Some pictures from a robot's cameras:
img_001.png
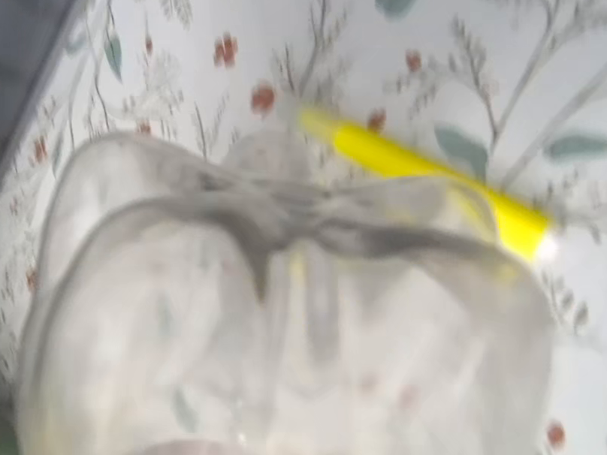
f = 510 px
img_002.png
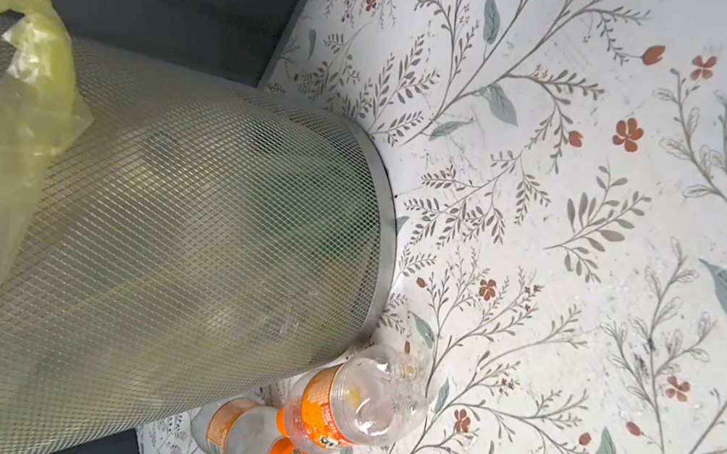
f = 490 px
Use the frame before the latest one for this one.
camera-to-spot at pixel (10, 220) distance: 37.1 cm.
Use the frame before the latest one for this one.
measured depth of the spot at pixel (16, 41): 37.7 cm.
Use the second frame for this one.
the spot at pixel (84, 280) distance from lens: 26.7 cm.
